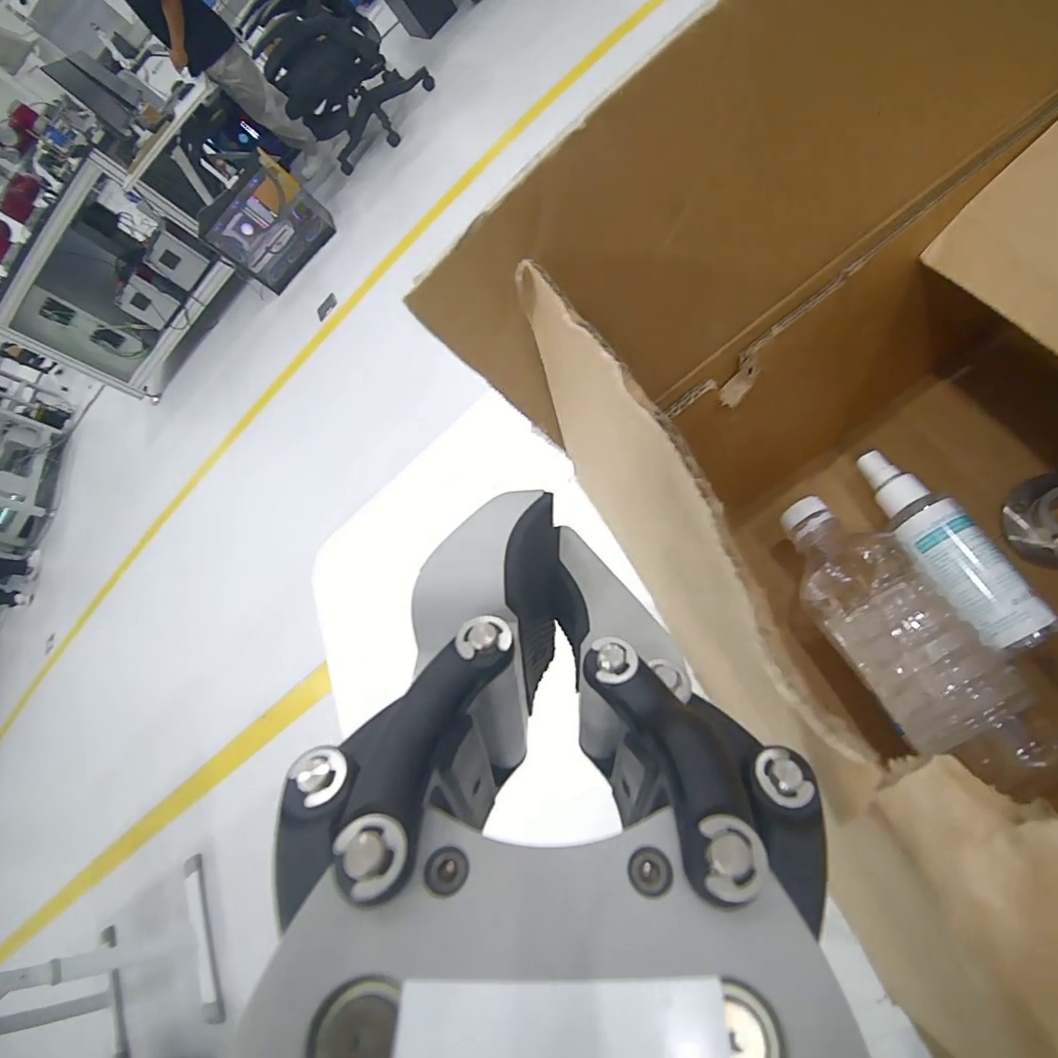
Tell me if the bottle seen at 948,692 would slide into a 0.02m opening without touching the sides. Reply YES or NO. NO
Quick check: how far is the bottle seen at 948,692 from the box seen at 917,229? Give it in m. 0.223
